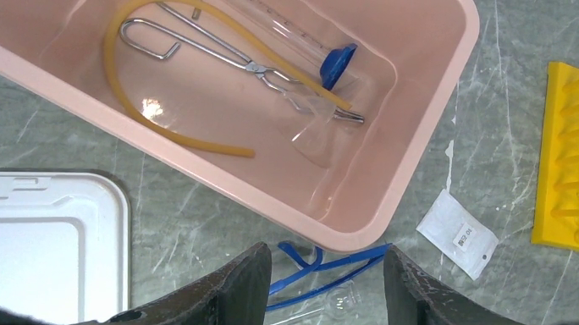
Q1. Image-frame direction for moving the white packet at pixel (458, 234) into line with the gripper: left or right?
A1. left

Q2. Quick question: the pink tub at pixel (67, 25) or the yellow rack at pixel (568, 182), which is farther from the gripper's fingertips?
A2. yellow rack

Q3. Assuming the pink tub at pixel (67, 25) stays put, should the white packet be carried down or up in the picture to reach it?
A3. up

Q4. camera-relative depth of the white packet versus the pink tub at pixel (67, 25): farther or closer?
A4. farther

